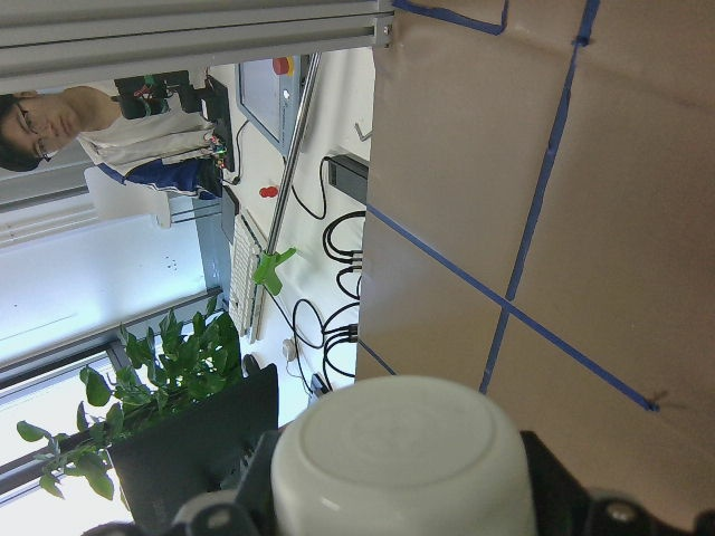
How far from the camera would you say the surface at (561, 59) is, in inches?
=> 15.7 in
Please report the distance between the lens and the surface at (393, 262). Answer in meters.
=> 0.671 m
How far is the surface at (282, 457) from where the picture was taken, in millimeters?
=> 125 mm
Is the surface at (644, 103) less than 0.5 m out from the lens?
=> yes
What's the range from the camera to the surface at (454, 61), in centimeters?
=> 48.2 cm
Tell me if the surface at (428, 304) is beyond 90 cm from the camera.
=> no
